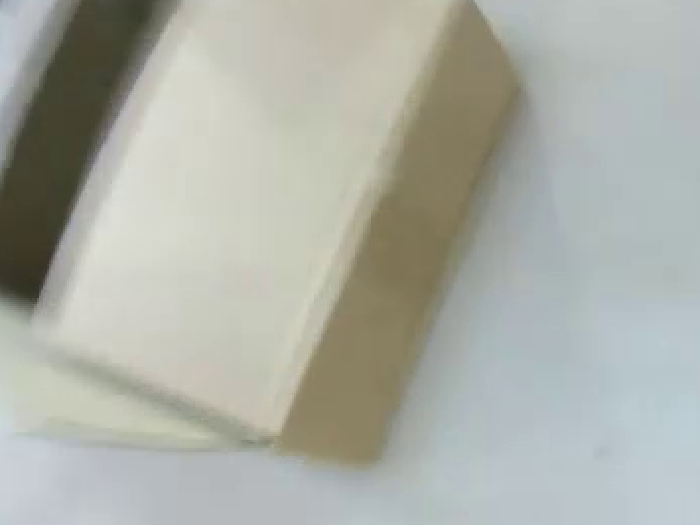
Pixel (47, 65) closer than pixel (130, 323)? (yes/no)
no
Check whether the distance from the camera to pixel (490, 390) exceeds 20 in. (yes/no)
no
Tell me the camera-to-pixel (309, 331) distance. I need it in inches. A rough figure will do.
13 in
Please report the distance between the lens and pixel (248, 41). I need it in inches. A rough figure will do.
14 in
